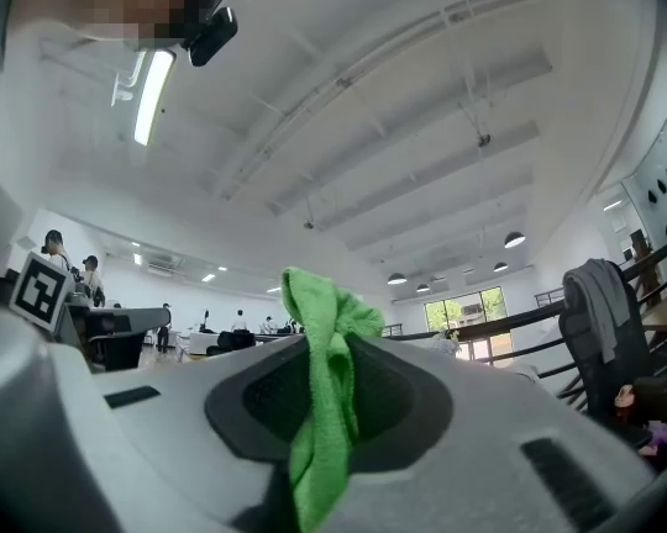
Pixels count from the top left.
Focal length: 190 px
> Report the point-to-point distance between the surface at (487, 216) and the surface at (415, 185). In m, please. Just the number.
2.63
> Report the point-to-point distance between the surface at (330, 165) and the surface at (427, 130). In m, please. Just the number.
1.73
> Report the point-to-point distance between the surface at (294, 175) and the surface at (281, 233). In m, please. Just the number.
1.54
